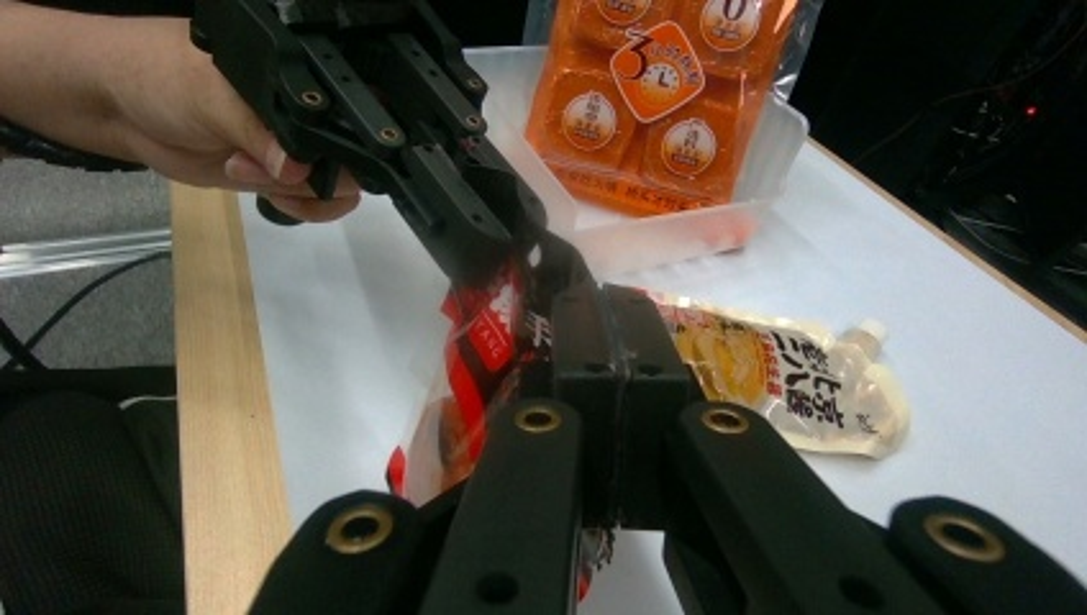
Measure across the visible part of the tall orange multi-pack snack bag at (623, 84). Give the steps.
Actual span ≈ 14.6 cm
Endpoints: (544, 65), (758, 118)
Apparent span = sqrt((758 - 544)^2 + (118 - 65)^2) = 220 px
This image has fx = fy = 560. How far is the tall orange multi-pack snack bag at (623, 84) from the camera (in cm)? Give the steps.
Distance from the camera = focal length * actual span / apparent span = 560 * 14.6 / 220 = 37.2 cm
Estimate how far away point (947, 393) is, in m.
0.327
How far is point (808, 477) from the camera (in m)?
0.062
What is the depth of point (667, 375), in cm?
8.0
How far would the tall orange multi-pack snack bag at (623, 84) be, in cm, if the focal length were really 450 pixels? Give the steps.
Distance from the camera = focal length * actual span / apparent span = 450 * 14.6 / 220 = 29.9 cm
